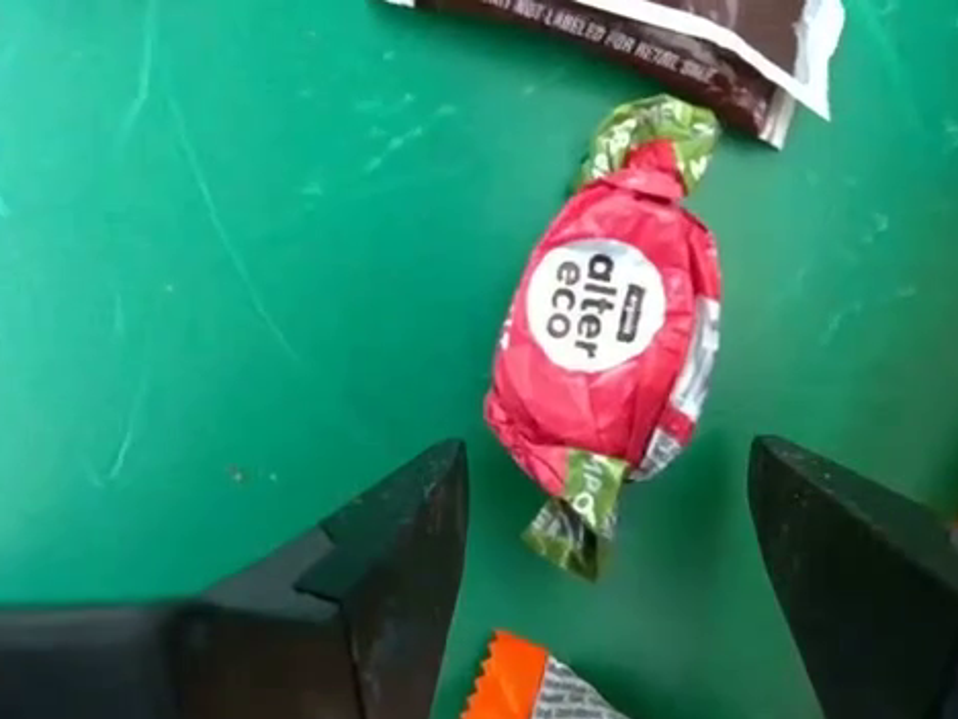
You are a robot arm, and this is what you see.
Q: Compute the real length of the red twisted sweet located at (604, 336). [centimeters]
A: 7.4
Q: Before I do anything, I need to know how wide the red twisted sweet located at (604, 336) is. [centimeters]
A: 3.1
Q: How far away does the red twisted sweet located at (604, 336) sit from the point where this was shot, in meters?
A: 0.098
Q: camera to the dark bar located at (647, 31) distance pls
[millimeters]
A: 105
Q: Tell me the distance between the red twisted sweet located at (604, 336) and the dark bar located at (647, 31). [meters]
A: 0.050
